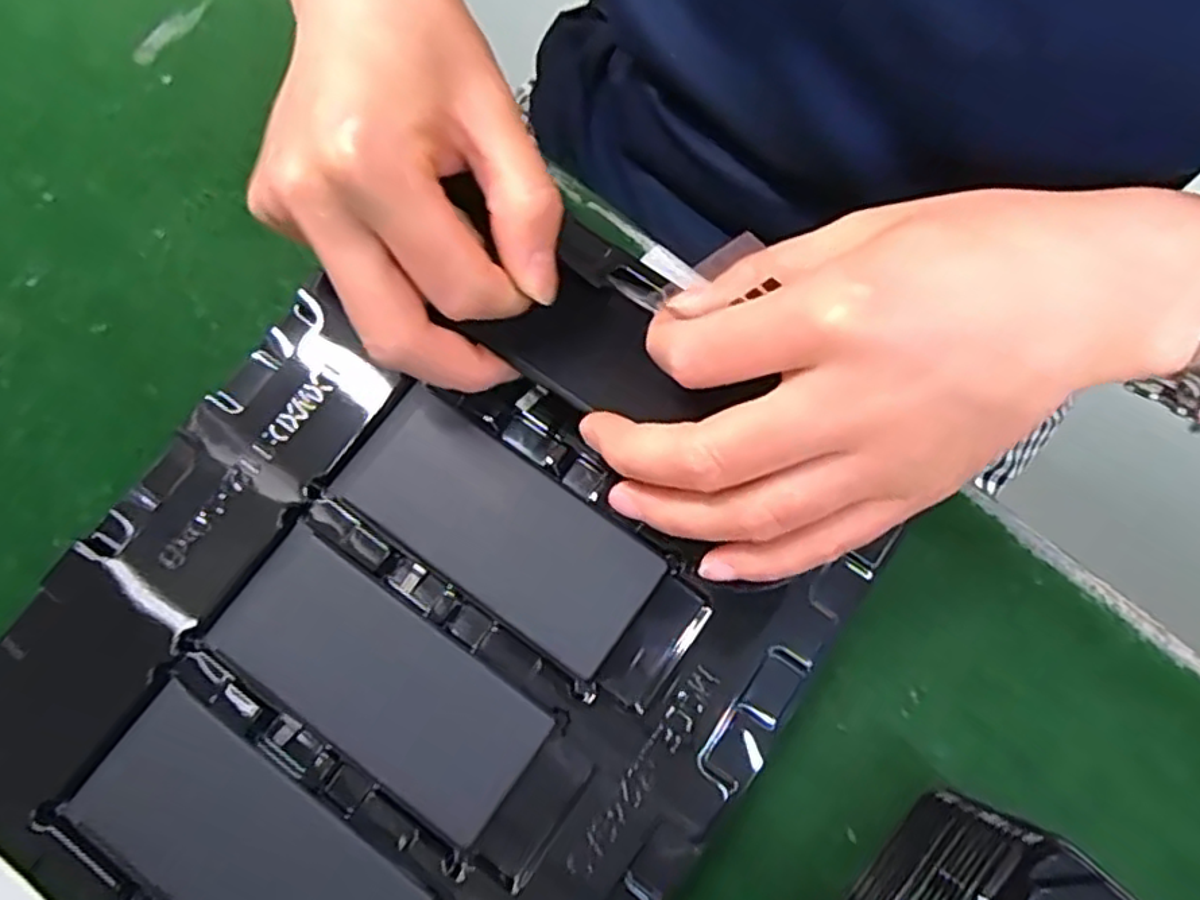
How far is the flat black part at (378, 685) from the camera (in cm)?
25.1
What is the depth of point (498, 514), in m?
0.26
